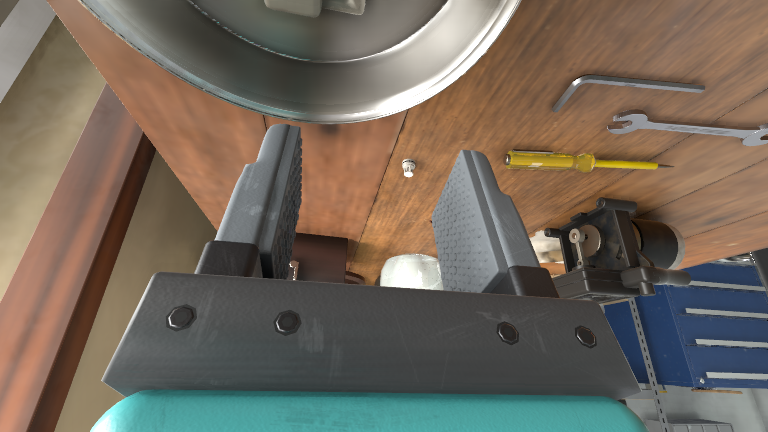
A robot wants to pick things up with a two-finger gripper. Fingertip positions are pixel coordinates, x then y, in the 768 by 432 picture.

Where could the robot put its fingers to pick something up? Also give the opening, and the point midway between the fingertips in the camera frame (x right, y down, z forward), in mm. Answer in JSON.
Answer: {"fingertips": [[548, 176], [585, 134]], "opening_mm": 56, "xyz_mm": [138, -44, 254]}

